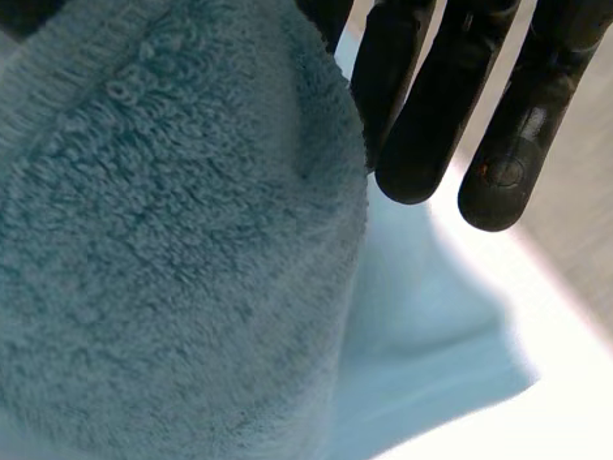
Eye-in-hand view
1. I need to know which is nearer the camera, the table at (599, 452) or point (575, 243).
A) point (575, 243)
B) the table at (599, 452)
B)
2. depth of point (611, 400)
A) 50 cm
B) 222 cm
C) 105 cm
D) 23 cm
A)
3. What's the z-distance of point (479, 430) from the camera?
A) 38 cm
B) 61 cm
A)
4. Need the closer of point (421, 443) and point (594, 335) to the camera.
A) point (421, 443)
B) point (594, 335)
A)
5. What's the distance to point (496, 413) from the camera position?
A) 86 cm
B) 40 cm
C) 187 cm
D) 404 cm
B)
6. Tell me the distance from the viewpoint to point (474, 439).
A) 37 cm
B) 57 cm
A)
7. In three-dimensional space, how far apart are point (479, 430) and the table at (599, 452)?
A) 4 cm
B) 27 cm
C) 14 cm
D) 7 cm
C)
